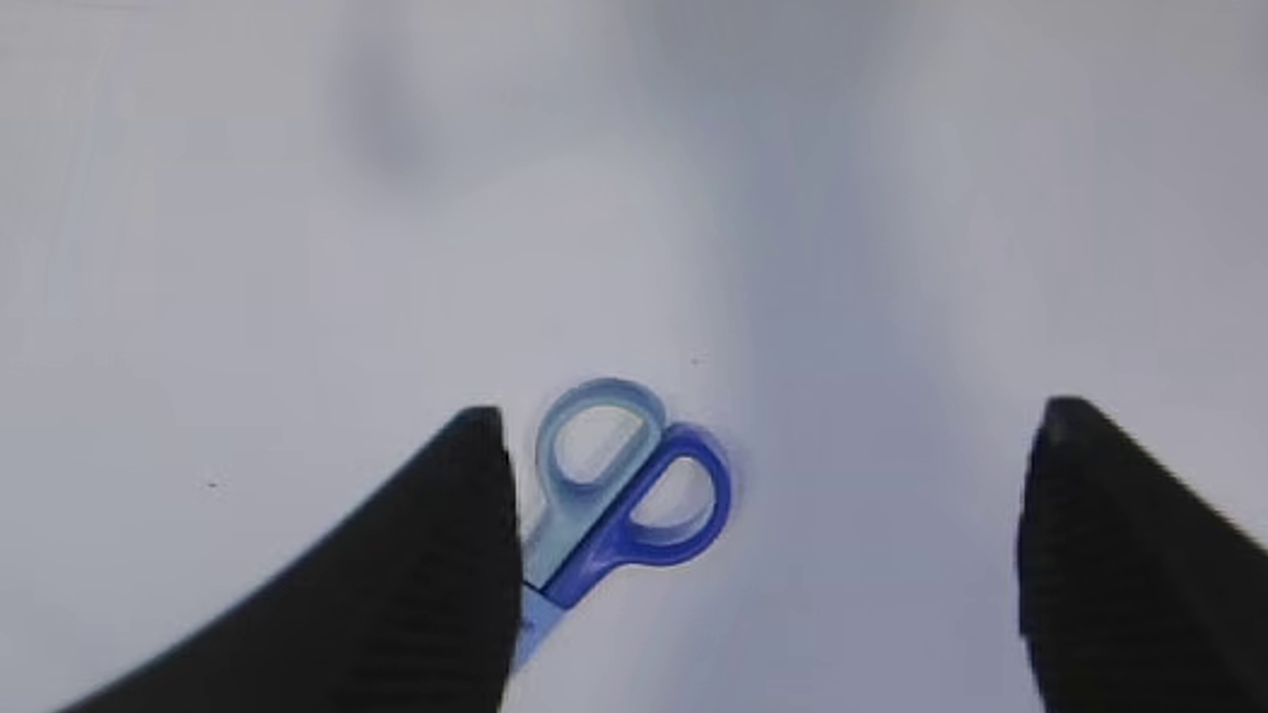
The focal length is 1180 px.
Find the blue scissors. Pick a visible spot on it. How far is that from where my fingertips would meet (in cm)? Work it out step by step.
Where the fingertips would meet: pixel (765, 436), depth ≈ 12.1 cm
Blue scissors: pixel (615, 502), depth ≈ 30.1 cm
Forward = object depth - fingertip depth = 30.1 - 12.1 = 18.0 cm
Right of the fingertips ≈ -4.0 cm
Down from the fingertips ≈ 5.5 cm
Distance = √(forward² + right² + down²) = √(18.0² + (-4.0)² + 5.5²) = 19.2 cm
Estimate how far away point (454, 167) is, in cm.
28.9
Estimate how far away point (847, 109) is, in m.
0.30
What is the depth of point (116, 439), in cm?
28.9
